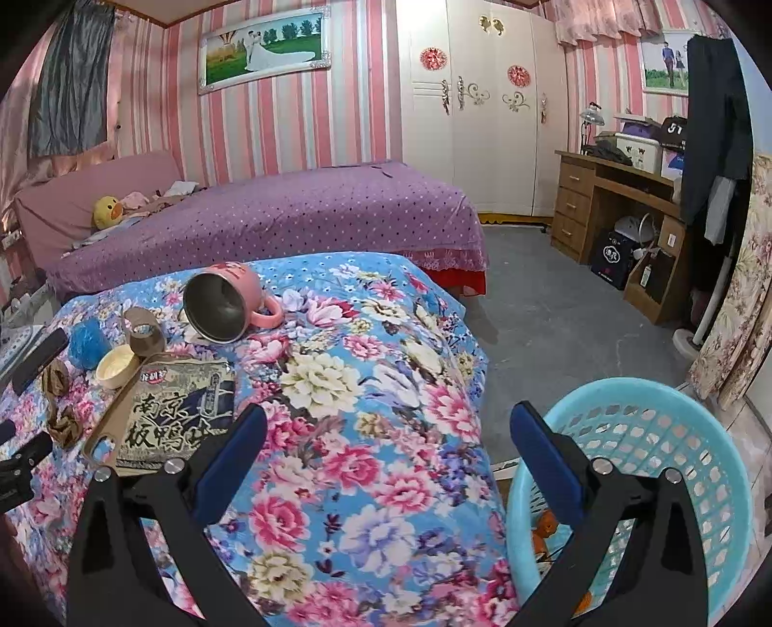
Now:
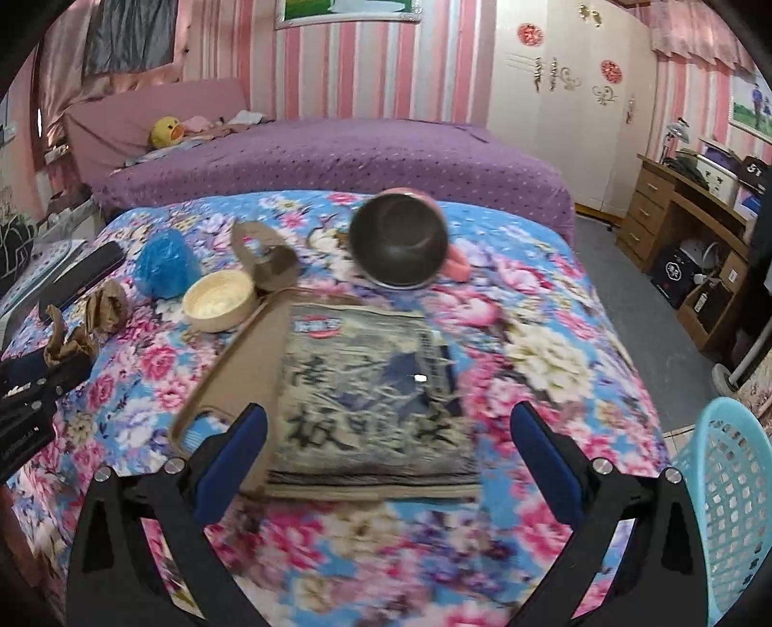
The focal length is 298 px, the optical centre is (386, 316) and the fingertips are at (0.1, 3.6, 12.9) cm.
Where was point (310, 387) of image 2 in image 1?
[142, 412]
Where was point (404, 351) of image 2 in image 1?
[198, 387]
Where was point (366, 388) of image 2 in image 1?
[171, 412]
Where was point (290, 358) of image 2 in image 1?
[136, 397]
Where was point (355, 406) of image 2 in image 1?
[162, 422]
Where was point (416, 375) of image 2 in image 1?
[200, 402]
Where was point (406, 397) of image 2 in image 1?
[191, 417]
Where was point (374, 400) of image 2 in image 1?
[173, 419]
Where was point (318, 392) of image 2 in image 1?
[145, 415]
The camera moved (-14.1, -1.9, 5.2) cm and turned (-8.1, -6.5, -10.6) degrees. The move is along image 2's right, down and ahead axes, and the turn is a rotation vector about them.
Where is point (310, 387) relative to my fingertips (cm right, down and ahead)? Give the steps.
Same point in image 1: (142, 412)
Lens distortion: too large to triangulate
Estimated depth ≈ 13.7 cm
Right of the camera ≈ -3.7 cm
Down from the camera ≈ 3.4 cm
Offset = (right, down, depth) - fingertips = (-3.7, 3.4, 13.7) - (0.1, 3.6, 12.9) = (-3.8, -0.2, 0.8) cm
Would closing now pinch that exact spot? maybe
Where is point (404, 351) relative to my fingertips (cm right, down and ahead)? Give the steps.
Same point in image 1: (198, 387)
Lens distortion: too large to triangulate
Estimated depth ≈ 16.5 cm
Right of the camera = (x - centre x) × depth / focal length = (404 - 386) × 16.5 / 298 = 1.0 cm
Down from the camera = (y - centre y) × depth / focal length = (351 - 316) × 16.5 / 298 = 1.9 cm
Offset = (right, down, depth) - fingertips = (1.0, 1.9, 16.5) - (0.1, 3.6, 12.9) = (0.9, -1.7, 3.6) cm
Would closing now pinch that exact spot? no
